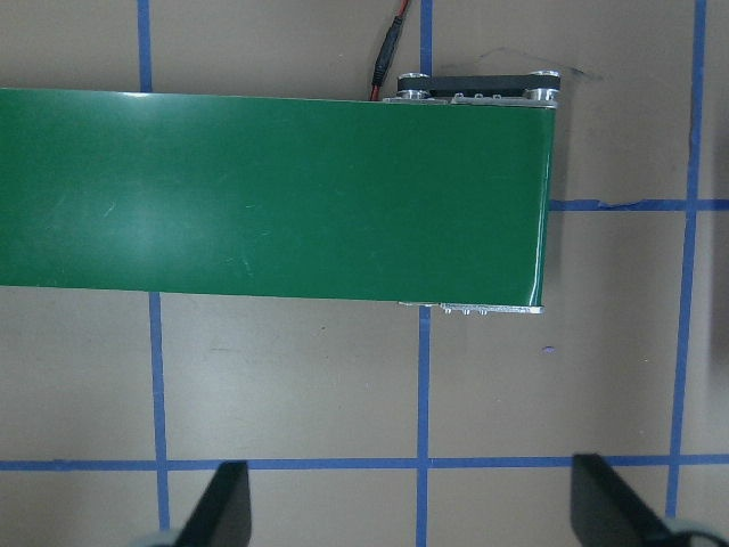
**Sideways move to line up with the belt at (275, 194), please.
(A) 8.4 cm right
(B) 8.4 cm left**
B

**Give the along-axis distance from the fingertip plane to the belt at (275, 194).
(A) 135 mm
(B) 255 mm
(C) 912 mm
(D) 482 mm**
B

